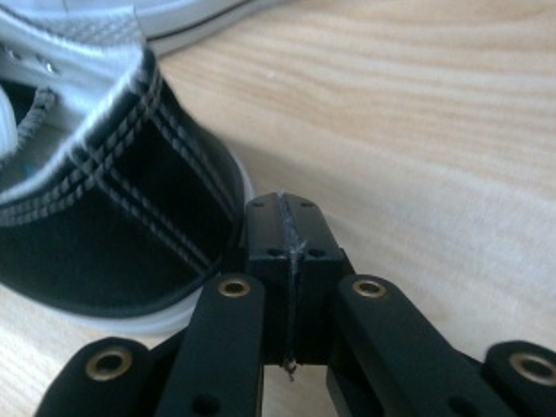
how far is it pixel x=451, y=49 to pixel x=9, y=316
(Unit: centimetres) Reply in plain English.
They're about 19.5 cm apart.
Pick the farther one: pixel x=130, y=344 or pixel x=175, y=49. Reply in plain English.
Probably pixel x=175, y=49.
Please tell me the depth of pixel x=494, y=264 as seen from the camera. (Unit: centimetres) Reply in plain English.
12.4 cm or so.
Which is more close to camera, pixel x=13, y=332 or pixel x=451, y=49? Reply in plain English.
pixel x=13, y=332
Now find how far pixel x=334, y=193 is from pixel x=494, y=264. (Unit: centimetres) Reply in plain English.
About 5.3 cm, straight-line.
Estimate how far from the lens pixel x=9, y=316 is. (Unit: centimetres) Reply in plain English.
Looks like 13.0 cm.
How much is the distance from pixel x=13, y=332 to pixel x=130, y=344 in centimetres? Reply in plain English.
Straight line: 10.1 cm.
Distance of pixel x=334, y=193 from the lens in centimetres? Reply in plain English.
That's 13.9 cm.
